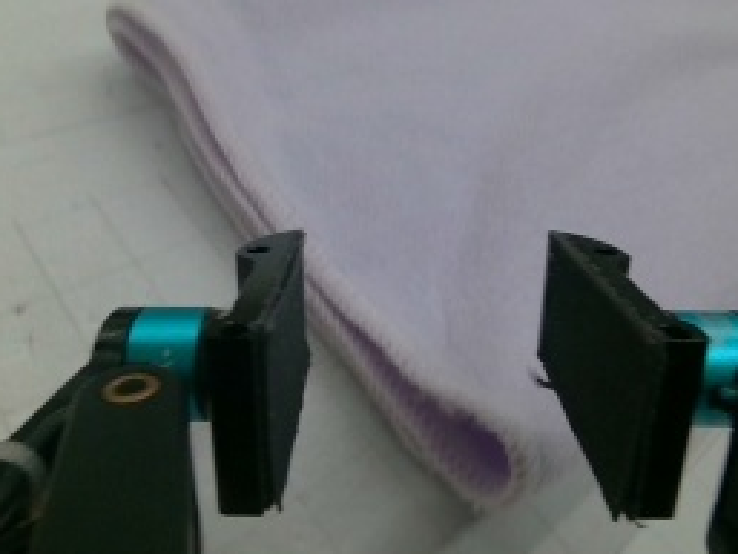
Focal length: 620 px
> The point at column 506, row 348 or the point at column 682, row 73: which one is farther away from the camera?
Depth comparison of the point at column 506, row 348 and the point at column 682, row 73: the farther is the point at column 682, row 73.
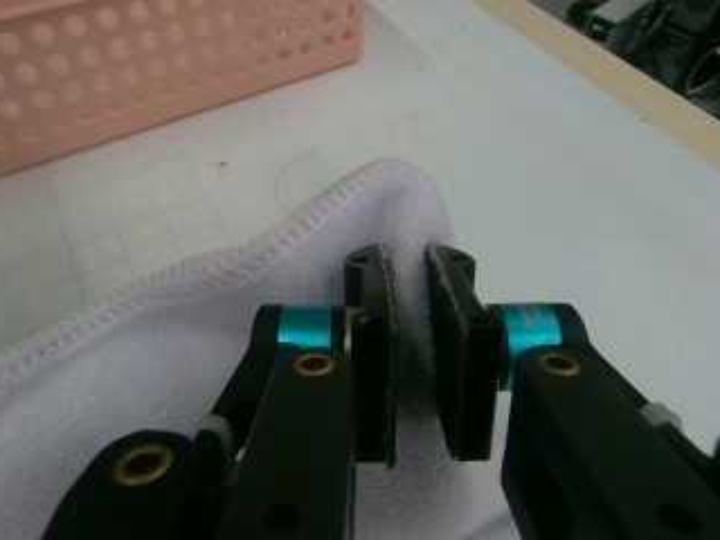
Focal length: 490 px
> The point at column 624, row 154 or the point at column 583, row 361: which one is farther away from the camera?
Depth comparison of the point at column 624, row 154 and the point at column 583, row 361: the farther is the point at column 624, row 154.
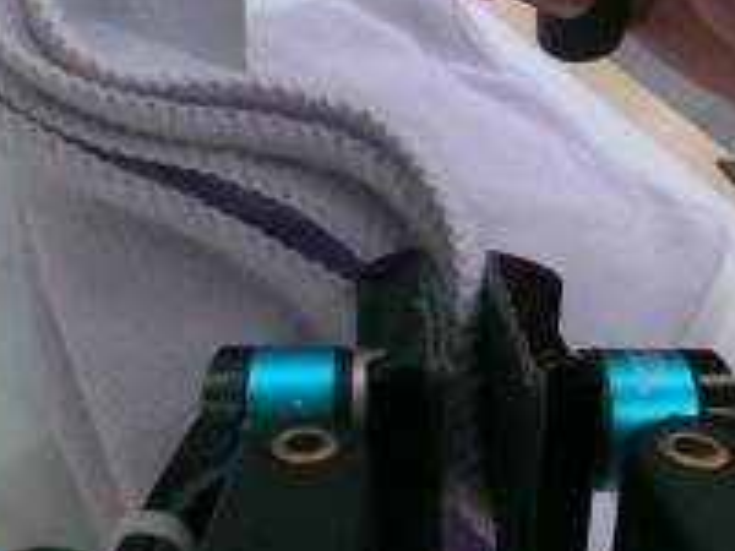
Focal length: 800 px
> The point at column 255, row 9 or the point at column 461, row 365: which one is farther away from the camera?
Depth comparison of the point at column 255, row 9 and the point at column 461, row 365: the farther is the point at column 255, row 9.
